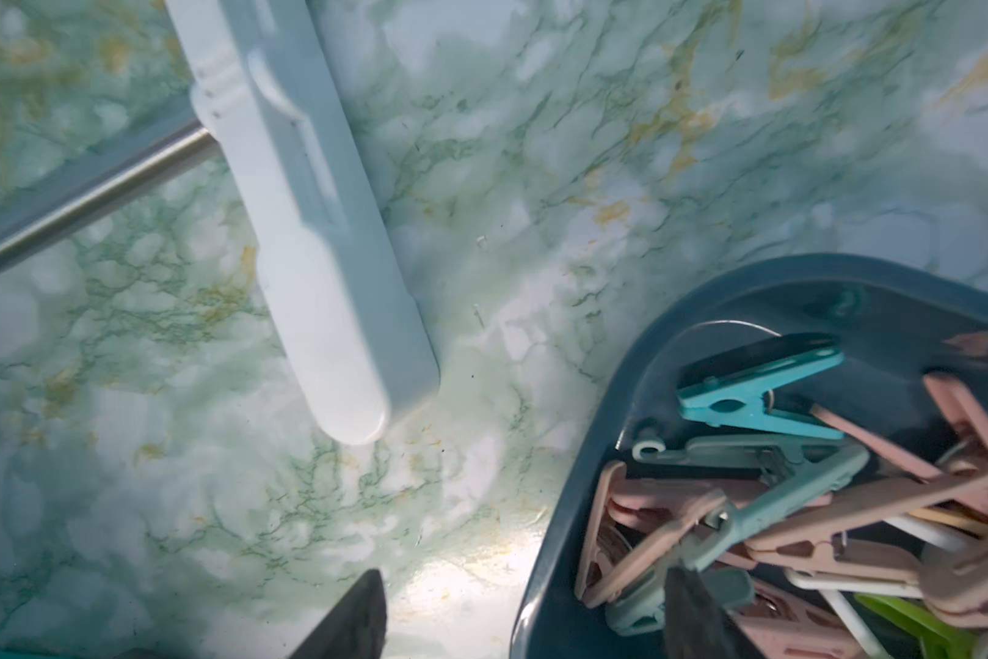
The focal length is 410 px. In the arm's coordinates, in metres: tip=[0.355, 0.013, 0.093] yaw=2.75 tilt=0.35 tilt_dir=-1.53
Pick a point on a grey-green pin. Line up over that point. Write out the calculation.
Grey-green pin: pixel (779, 502)
Spot straight below the gripper: (544, 456)
Gap right in the picture ≈ 0.079 m
Gap up in the picture ≈ 0.001 m
Picture right, in the arm's axes = (cos(yaw), sin(yaw)) = (cos(2.75), sin(2.75)) = (-0.924, 0.382)
Picture up, in the arm's axes = (-sin(yaw), cos(yaw)) = (-0.382, -0.924)
Move = gap right × picture right + gap up × picture up = 0.079 × (-0.924, 0.382) + 0.001 × (-0.382, -0.924) = (-0.073, 0.029) m
Goal = tip + move = (0.355, 0.013) + (-0.073, 0.029) = (0.282, 0.042) m
Length of the move = √((-0.073)² + 0.029²) = 0.079 m
Lined up to begin with (within 0.02 m)? 0.079 ≥ 0.02, so no
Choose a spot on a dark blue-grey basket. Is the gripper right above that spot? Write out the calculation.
Dark blue-grey basket: pixel (894, 310)
Spot straight below the gripper: (544, 456)
Gap right in the picture ≈ 0.100 m
Gap up in the picture ≈ 0.061 m
Picture right, in the arm's axes = (cos(yaw), sin(yaw)) = (cos(2.75), sin(2.75)) = (-0.924, 0.382)
Picture up, in the arm's axes = (-sin(yaw), cos(yaw)) = (-0.382, -0.924)
Move = gap right × picture right + gap up × picture up = 0.100 × (-0.924, 0.382) + 0.061 × (-0.382, -0.924) = (-0.116, -0.018) m
Goal = tip + move = (0.355, 0.013) + (-0.116, -0.018) = (0.239, -0.005) m
Length of the move = √((-0.116)² + (-0.018)²) = 0.117 m
Lined up (within 0.02 m)? 0.117 ≥ 0.02, so no
